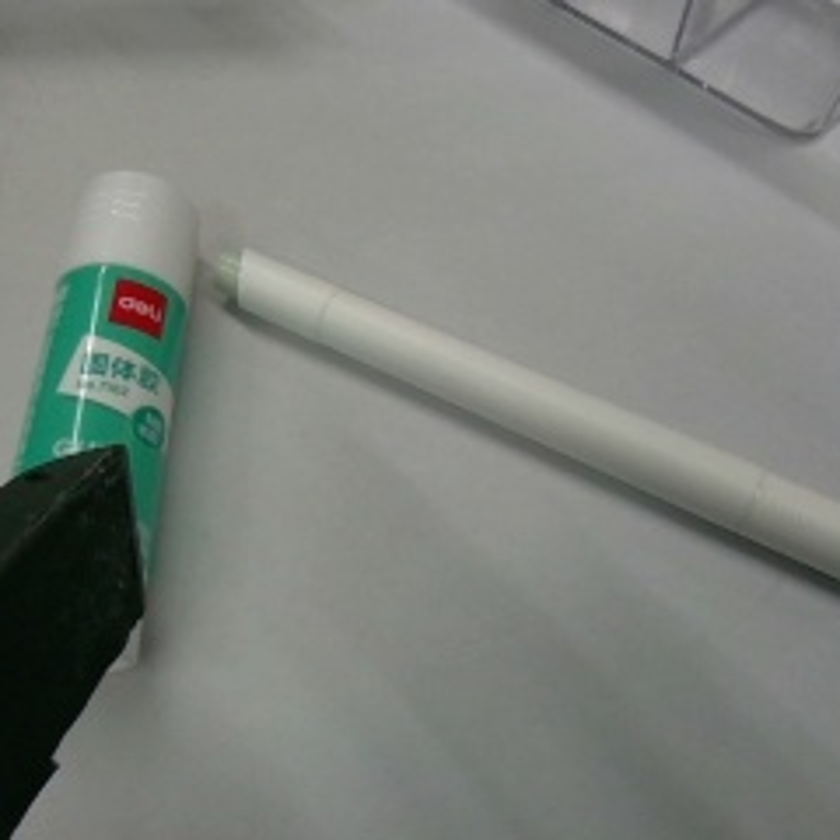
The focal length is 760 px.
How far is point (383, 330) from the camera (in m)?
0.155
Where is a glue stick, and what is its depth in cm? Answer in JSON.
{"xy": [113, 344], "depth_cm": 13.6}
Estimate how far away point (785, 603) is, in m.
0.137
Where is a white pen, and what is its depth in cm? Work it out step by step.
Position in the image: (645, 453)
Endpoints: (532, 437), (557, 383)
Apparent size = sqrt((557 - 532)^2 + (437 - 383)^2) = 60 px
True size ≈ 1.2 cm
Depth = focal length * true size / apparent size = 760 * 1.2 / 60 = 15.2 cm
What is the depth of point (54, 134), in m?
0.197
